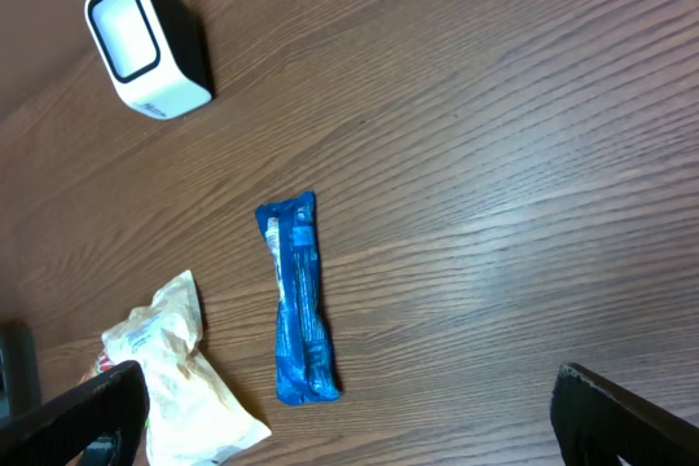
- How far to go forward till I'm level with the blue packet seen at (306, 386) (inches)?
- approx. 8.9 inches
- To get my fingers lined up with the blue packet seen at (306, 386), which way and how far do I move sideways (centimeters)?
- left: 4.0 centimeters
